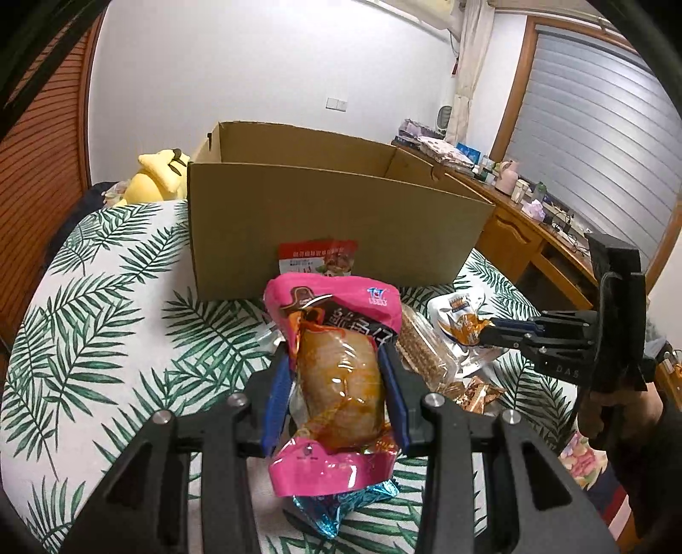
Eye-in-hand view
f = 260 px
The open cardboard box at (333,222) and the wooden desk at (533,226): distance?
(A) 137.5 cm (B) 44.2 cm (C) 78.0 cm
Answer:
A
Quick one: the open cardboard box at (333,222) nearer the lens than the spot at (342,341)?
(A) Yes (B) No
Answer:
B
Estimate the camera's range to the yellow plush at (158,175).
(A) 63.9 cm (B) 33.3 cm
Answer:
A
How much distance separates the camera from the pink snack pack at (337,337)?
(A) 11.5 cm (B) 2.5 cm (C) 4.1 cm (D) 6.9 cm
Answer:
A
How far does the camera sit from the spot at (443,328)?
(A) 23.0 cm (B) 47.9 cm
Answer:
A
